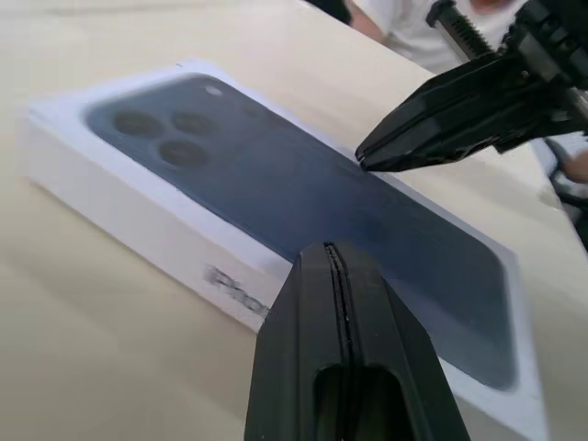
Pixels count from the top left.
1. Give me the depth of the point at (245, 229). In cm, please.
About 10.6 cm from the camera.
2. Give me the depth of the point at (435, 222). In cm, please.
15.5 cm from the camera.
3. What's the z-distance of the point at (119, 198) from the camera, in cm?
About 10.7 cm from the camera.
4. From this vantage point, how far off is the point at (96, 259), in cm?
I'd estimate 11.4 cm.
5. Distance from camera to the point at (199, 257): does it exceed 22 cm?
No
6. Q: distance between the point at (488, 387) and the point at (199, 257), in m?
Around 0.090 m.
